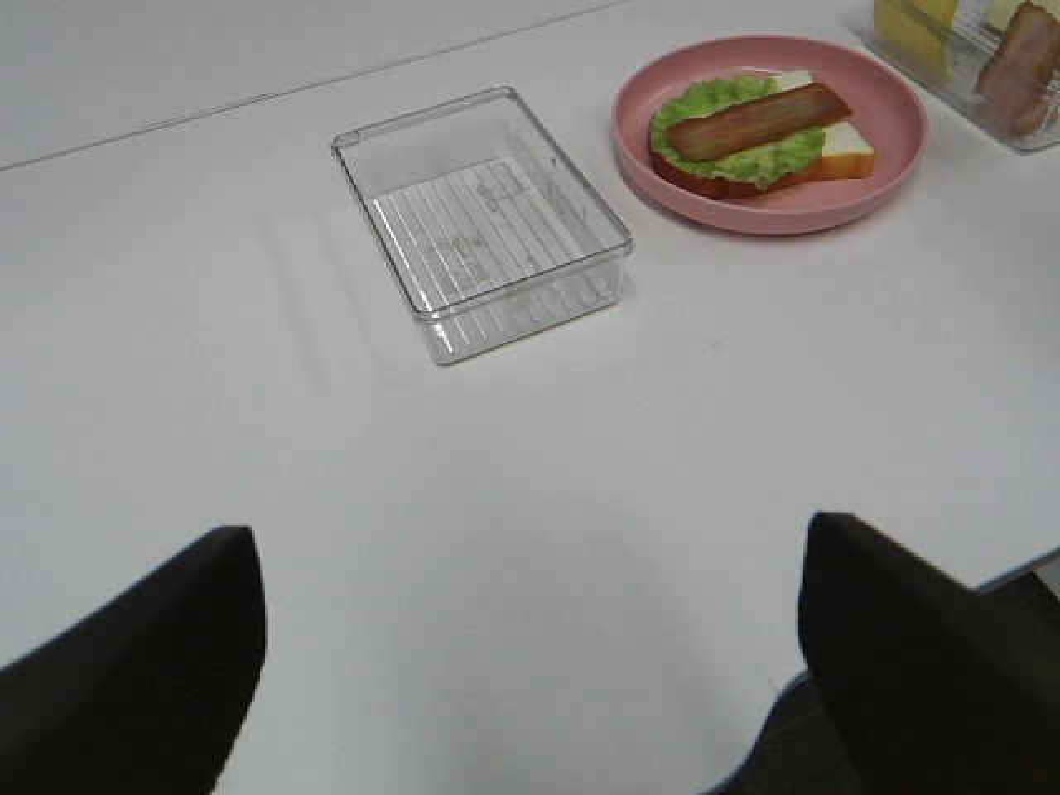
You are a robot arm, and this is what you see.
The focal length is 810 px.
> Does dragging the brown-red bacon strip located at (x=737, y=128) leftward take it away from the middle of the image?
no
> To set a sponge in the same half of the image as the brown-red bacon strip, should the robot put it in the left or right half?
right
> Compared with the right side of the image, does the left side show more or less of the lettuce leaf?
less
